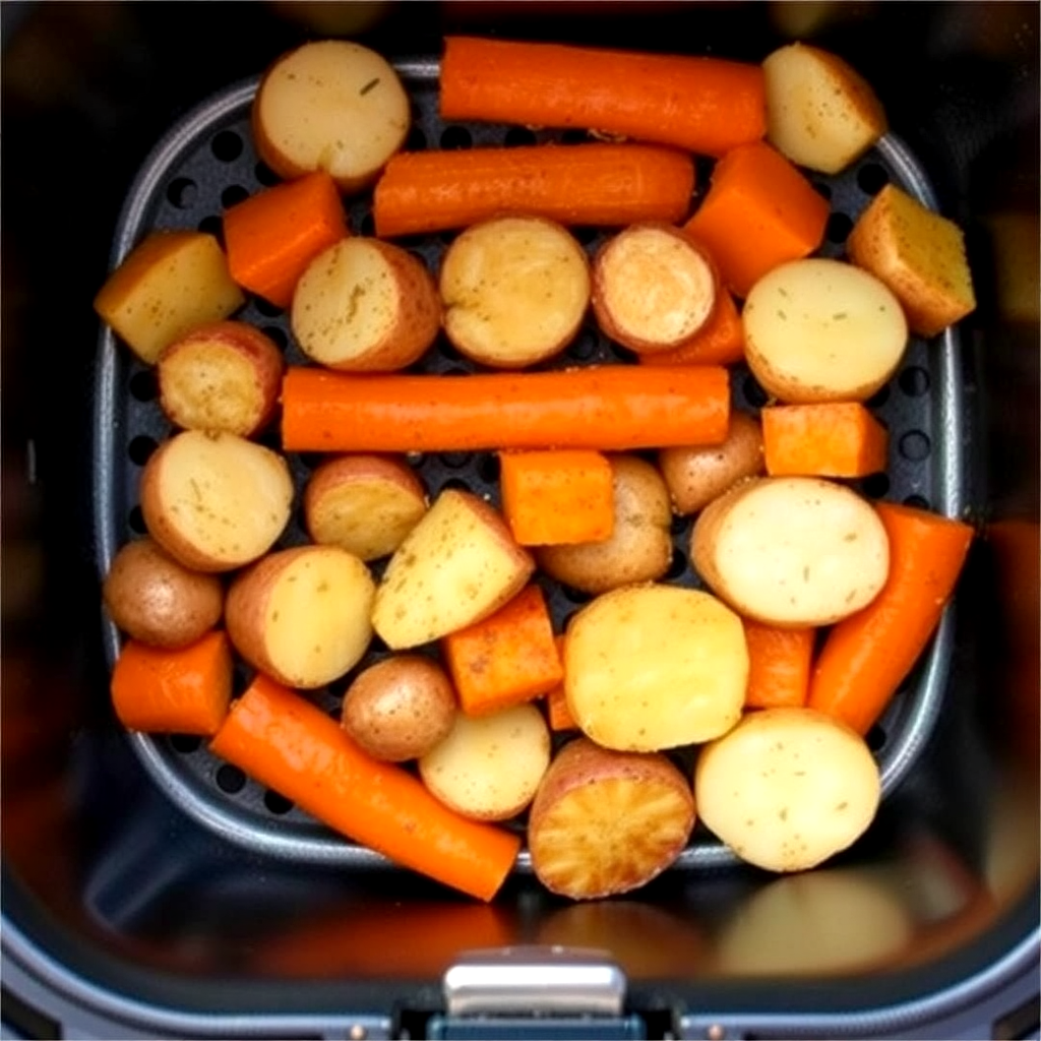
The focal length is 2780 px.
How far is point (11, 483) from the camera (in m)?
0.655
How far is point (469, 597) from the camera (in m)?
0.653
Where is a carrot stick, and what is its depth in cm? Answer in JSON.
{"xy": [507, 409], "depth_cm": 66.9}
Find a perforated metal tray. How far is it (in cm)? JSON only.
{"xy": [137, 429], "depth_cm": 69.7}
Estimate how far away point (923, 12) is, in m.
0.661
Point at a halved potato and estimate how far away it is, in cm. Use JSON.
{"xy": [792, 550], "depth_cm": 65.7}
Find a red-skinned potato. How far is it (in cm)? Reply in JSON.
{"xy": [221, 379], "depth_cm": 67.1}
